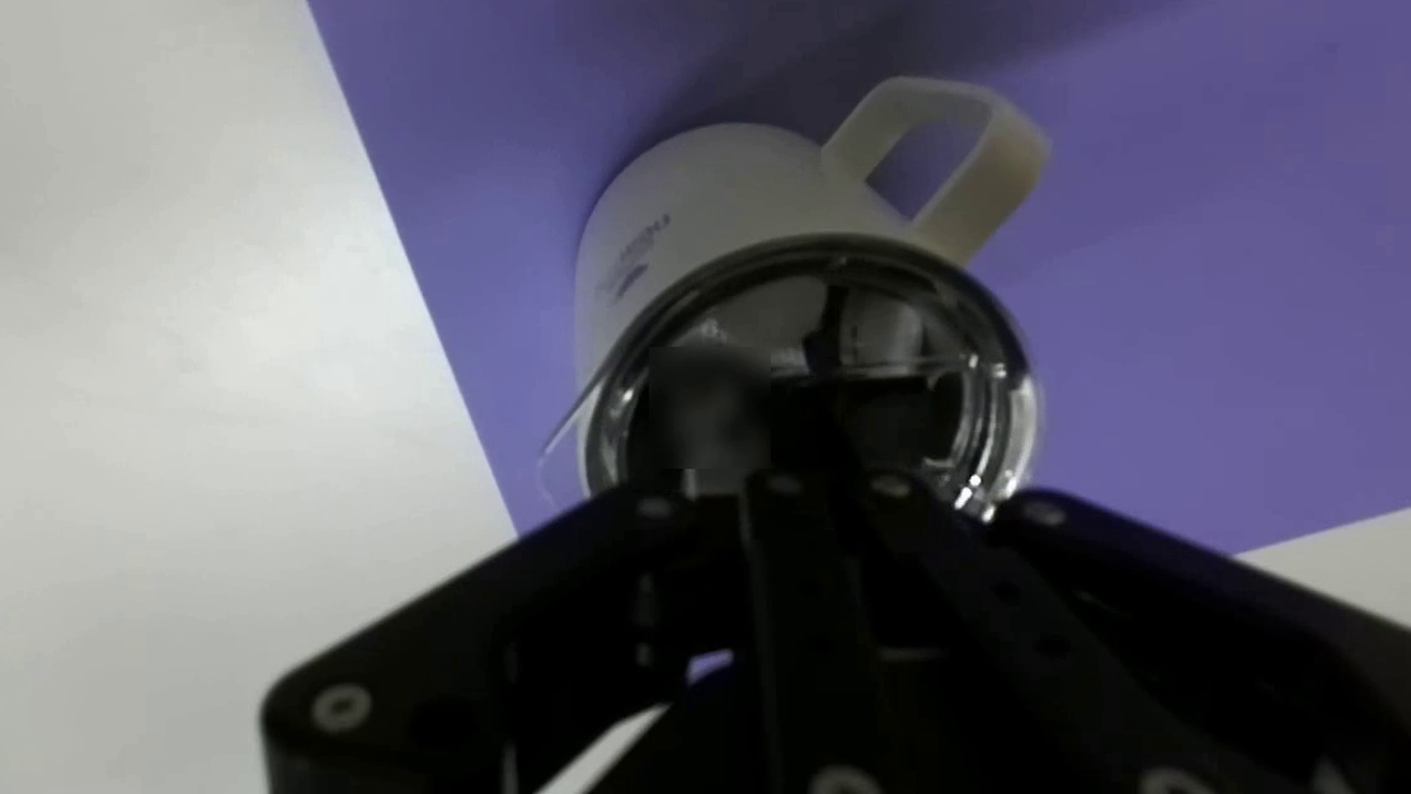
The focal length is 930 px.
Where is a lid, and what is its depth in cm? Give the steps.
Position in the image: (870, 328)
Endpoints: (599, 369), (1031, 379)
Apparent span = sqrt((1031 - 599)**2 + (379 - 369)**2) = 432 px
Real span ~ 8.2 cm
Depth = focal length * real span / apparent span = 930 * 8.2 / 432 = 17.7 cm
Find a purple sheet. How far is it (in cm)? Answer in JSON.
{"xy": [1191, 14], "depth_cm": 24.8}
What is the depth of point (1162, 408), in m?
0.299
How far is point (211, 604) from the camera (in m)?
0.299
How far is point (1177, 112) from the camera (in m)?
0.259
